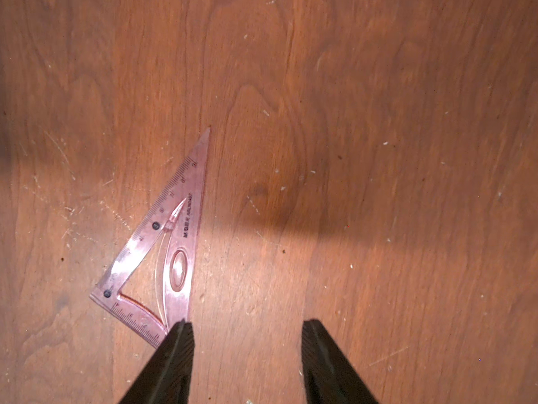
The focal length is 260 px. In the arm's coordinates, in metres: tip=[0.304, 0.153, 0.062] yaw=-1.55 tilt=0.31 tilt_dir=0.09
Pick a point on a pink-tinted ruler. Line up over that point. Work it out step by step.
Pink-tinted ruler: at (174, 213)
Going straight down, the gripper lands at: (255, 270)
Gap right in the image ≈ -0.044 m
Gap up in the image ≈ 0.030 m
Image right, in the arm's axes = (cos(yaw), sin(yaw)) = (cos(-1.55), sin(-1.55)) = (0.021, -1.000)
Image up, in the arm's axes = (-sin(yaw), cos(yaw)) = (1.000, 0.021)
Move = gap right × image right + gap up × image up = -0.044 × (0.021, -1.000) + 0.030 × (1.000, 0.021) = (0.029, 0.045) m
Target = tip + move = (0.304, 0.153) + (0.029, 0.045) = (0.333, 0.198) m
Distance to move = √(0.029² + 0.045²) = 0.054 m
Lined up before the move (within 0.02 m)? 0.054 ≥ 0.02, so no
